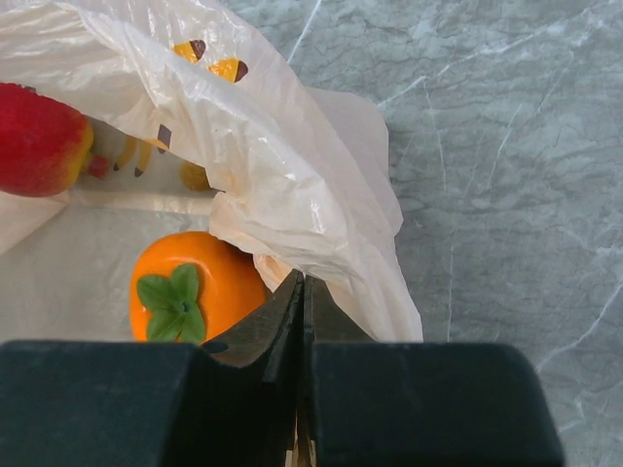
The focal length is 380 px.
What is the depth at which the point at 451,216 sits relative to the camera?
0.220 meters

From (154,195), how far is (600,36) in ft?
0.941

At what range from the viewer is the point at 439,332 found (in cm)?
22.0

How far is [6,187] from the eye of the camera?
240mm

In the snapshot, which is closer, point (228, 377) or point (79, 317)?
point (228, 377)

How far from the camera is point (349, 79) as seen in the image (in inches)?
9.35

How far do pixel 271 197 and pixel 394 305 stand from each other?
0.183ft

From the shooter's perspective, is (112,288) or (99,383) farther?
(112,288)

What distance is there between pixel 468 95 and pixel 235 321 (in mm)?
181

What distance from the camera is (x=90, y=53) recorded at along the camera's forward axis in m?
0.130

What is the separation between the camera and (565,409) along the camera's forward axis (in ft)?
0.663

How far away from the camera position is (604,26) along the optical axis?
0.200 meters

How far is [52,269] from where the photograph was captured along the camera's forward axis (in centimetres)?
30.1

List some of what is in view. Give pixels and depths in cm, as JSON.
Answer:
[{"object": "red apple", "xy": [39, 141], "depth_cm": 23.2}]

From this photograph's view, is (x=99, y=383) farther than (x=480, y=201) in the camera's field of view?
No

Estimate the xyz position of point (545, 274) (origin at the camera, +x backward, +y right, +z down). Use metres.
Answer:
(-0.206, 0.123, 0.023)

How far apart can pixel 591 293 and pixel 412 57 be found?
165 millimetres

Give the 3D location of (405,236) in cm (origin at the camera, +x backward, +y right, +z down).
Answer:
(-22.7, 5.1, 0.3)
